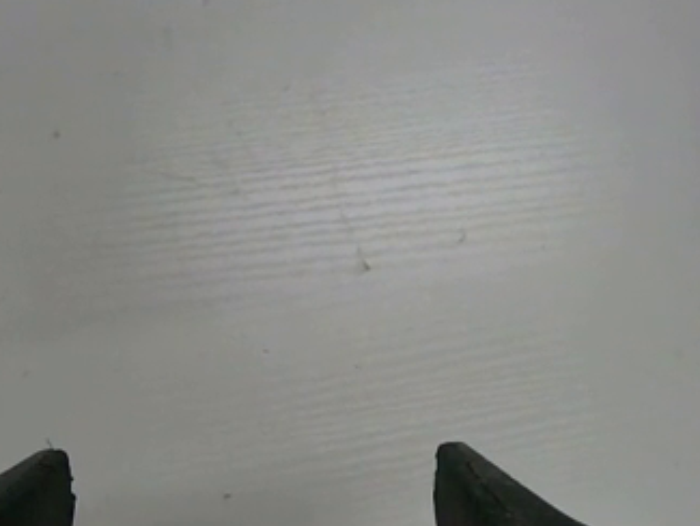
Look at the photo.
[INFO] pixel [347, 300] depth estimate: 0.318 m
[INFO] pixel [82, 192] depth estimate: 0.312 m
[INFO] pixel [554, 302] depth estimate: 0.326 m
[INFO] pixel [591, 149] depth estimate: 0.333 m
[INFO] pixel [119, 210] depth estimate: 0.313 m
[INFO] pixel [692, 460] depth estimate: 0.326 m
[INFO] 3D dist pixel [554, 302] to pixel [119, 210]: 0.166 m
[INFO] pixel [291, 160] distance to camera: 0.321 m
